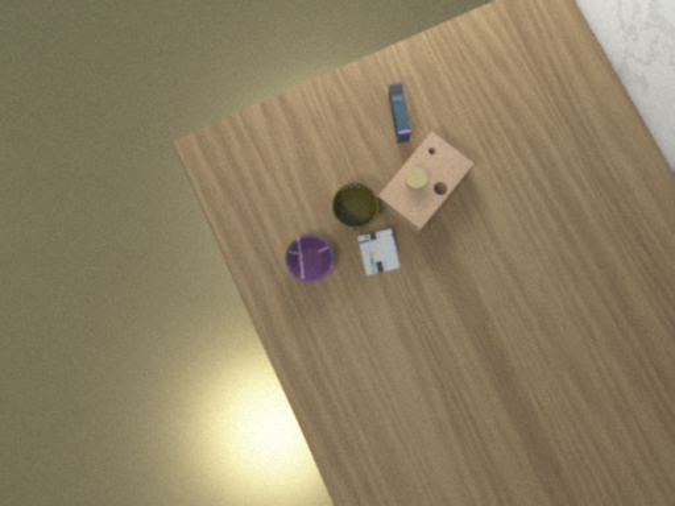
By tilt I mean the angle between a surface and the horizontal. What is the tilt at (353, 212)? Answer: 0°.
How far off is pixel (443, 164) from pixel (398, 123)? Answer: 9.9 centimeters.
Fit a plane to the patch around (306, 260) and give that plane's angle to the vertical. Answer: 89°.
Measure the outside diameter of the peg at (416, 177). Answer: 3.5 centimeters.
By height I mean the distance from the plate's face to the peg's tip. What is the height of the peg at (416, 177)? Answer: 1.3 centimeters.
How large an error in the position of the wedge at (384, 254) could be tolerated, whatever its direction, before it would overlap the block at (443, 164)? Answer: 2.4 centimeters.
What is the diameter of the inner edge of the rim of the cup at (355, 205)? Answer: 7.0 centimeters.
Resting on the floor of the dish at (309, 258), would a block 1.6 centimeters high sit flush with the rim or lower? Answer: Yep.
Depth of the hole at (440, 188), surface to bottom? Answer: 2.5 centimeters.
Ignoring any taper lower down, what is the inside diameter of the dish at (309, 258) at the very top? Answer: 6.8 centimeters.
